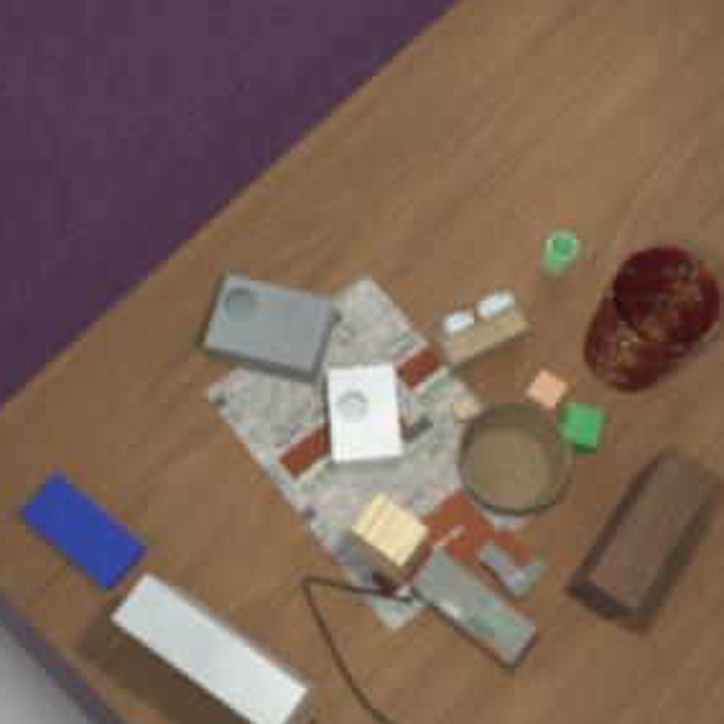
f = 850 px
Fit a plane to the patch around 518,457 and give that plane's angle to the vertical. approx. 90 deg
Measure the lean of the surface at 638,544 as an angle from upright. approx. 90 deg
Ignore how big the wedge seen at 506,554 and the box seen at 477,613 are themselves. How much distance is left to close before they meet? approx. 1.8cm
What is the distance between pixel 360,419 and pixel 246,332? approx. 18.8cm
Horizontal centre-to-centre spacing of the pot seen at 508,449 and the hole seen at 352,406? approx. 21.1cm
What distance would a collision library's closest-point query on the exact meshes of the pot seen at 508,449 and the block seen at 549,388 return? approx. 2.7cm
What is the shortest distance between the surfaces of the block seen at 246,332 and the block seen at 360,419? approx. 2.1cm
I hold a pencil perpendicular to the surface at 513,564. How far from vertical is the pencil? approx. 20 deg
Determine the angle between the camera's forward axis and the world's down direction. approx. 21 deg
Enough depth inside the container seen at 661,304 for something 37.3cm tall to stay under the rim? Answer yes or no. no
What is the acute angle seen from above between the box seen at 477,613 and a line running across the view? approx. 40 deg
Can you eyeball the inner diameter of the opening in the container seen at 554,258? approx. 3.6cm
